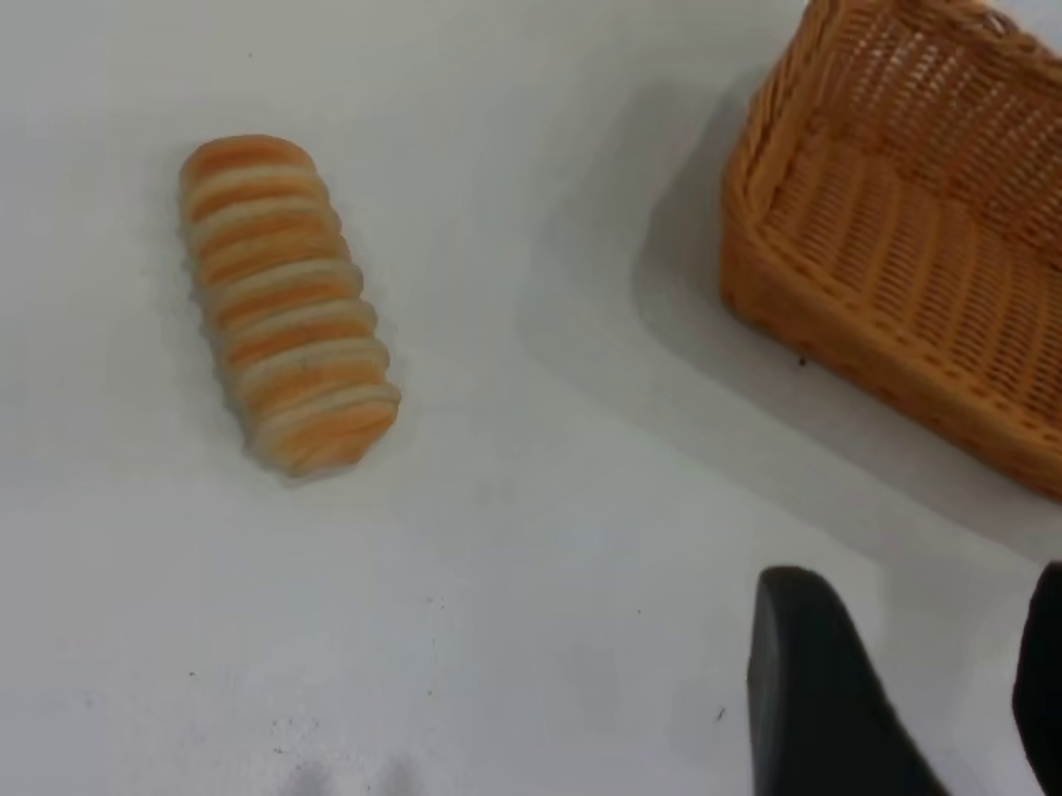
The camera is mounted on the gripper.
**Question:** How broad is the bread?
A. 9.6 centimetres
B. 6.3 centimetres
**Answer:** B

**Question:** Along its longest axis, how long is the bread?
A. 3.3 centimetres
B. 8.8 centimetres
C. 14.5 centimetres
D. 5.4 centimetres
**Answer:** C

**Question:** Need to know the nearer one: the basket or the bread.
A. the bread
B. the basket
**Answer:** A

